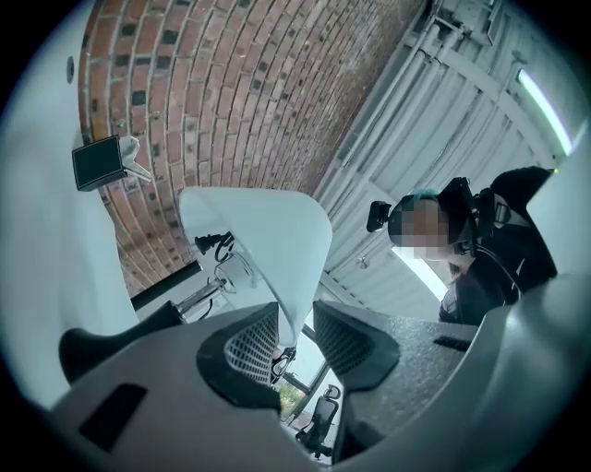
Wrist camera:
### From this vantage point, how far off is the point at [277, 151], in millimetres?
784

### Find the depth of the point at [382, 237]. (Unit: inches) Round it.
74

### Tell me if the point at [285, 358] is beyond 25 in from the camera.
yes

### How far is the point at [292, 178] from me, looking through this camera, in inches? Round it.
45

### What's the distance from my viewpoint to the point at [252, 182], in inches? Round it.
32

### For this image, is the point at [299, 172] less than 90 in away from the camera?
yes

